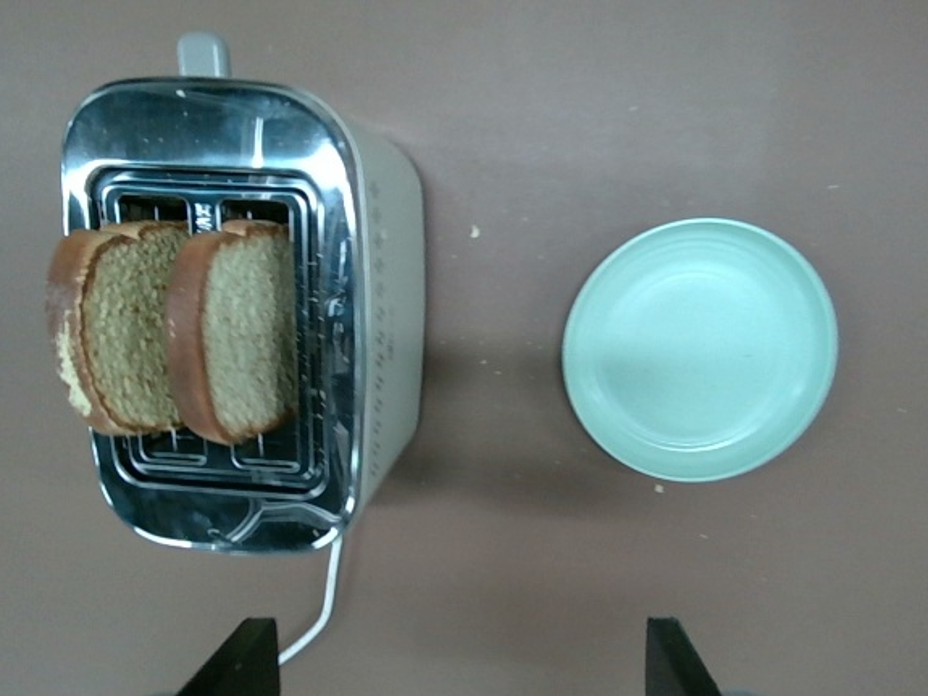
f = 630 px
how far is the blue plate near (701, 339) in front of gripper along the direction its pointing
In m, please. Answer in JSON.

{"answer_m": 0.321}

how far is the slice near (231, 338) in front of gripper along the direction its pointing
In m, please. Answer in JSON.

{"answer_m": 0.135}

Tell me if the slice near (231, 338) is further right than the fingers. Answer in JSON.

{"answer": false}

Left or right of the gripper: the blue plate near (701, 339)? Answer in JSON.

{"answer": "right"}

